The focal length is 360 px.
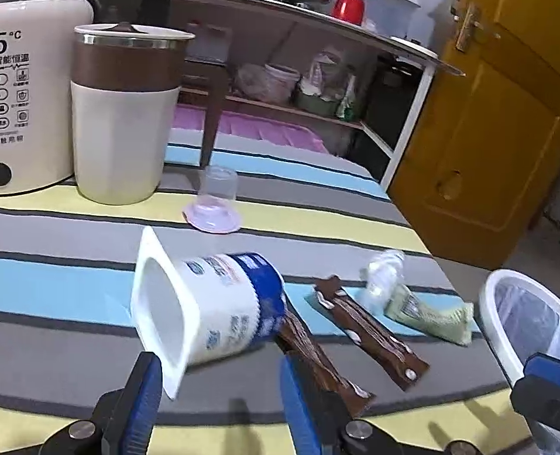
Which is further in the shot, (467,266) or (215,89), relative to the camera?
(467,266)

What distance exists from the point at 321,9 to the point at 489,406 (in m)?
0.980

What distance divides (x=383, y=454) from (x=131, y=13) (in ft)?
4.034

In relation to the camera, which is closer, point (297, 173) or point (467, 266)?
point (297, 173)

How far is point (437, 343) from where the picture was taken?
0.793 feet

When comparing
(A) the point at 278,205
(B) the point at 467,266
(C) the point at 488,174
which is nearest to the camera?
(A) the point at 278,205

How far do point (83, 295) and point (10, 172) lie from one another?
0.140m

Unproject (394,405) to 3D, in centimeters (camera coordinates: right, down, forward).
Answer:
(7.1, 10.1, 18.5)

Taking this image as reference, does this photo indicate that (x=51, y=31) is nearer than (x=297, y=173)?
Yes

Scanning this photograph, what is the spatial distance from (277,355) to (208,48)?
108.9 centimetres

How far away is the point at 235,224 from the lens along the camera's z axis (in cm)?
28.4

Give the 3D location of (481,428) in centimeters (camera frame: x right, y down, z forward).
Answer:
(14.2, 12.6, 18.5)

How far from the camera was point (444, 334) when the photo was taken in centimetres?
24.4

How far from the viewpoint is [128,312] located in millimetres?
184

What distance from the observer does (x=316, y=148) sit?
3.575ft

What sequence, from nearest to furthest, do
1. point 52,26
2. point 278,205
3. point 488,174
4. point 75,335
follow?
point 75,335, point 52,26, point 278,205, point 488,174

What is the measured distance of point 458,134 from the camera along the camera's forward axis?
116.1 cm

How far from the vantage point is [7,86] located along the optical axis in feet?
0.629

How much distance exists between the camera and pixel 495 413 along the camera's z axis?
20.0 centimetres

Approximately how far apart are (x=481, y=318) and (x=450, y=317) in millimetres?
87

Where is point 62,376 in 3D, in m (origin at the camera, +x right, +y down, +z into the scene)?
(-0.102, 0.070, 0.137)

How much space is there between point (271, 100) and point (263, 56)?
8.86 inches

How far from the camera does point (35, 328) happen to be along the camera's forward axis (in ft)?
0.501
